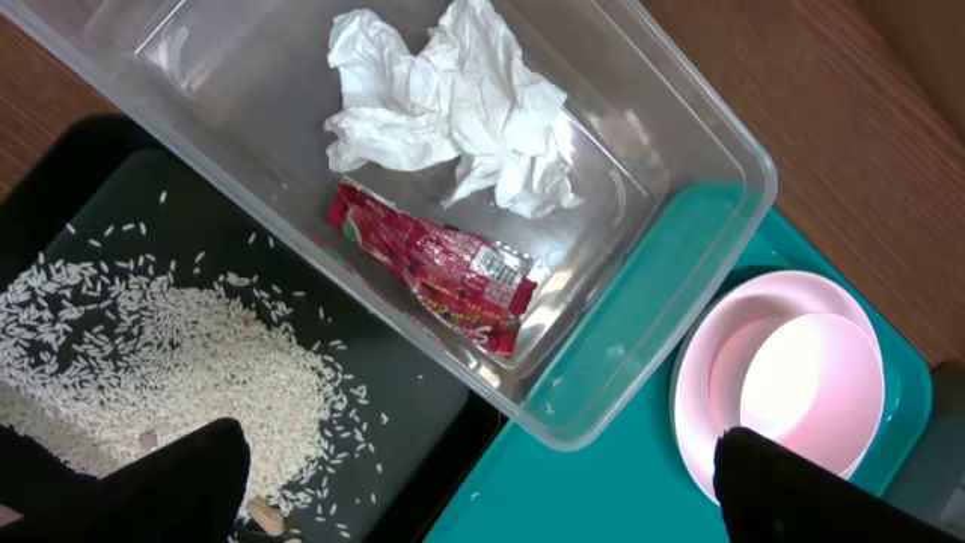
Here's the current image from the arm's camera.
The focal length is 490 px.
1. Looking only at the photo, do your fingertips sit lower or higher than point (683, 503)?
Higher.
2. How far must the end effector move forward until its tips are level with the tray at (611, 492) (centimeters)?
17.8 centimeters.
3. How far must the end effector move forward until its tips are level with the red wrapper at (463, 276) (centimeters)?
20.2 centimeters.
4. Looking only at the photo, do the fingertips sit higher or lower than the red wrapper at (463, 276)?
Lower.
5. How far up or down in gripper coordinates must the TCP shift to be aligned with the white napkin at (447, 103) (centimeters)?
3.9 centimeters up.
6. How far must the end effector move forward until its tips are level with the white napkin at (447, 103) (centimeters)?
20.5 centimeters.
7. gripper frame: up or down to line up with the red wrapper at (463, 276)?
Down.
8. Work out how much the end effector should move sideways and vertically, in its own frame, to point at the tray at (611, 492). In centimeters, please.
9.3 centimeters to the right and 22.7 centimeters down.
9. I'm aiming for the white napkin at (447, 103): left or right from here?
Left.
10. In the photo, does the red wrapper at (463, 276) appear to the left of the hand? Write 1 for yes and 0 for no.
1
